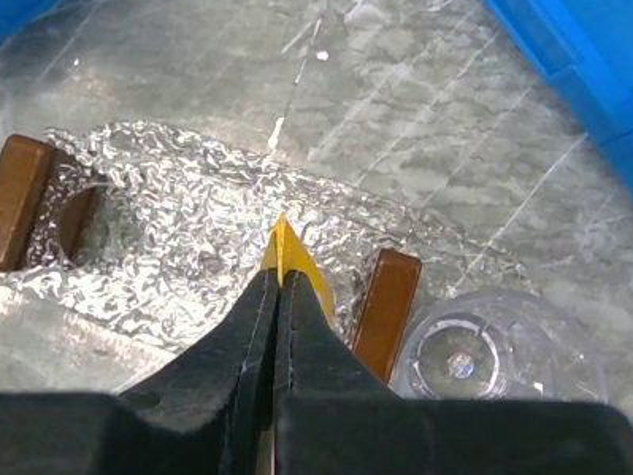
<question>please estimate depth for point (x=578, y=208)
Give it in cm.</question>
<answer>34.5</answer>
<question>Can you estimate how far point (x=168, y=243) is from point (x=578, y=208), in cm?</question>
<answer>22.7</answer>
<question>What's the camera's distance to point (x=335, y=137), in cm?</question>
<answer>35.0</answer>
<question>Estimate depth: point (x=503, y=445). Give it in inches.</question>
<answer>1.3</answer>
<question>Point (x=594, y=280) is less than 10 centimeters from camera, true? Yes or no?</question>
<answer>No</answer>
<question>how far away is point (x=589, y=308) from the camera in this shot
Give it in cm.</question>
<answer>34.2</answer>
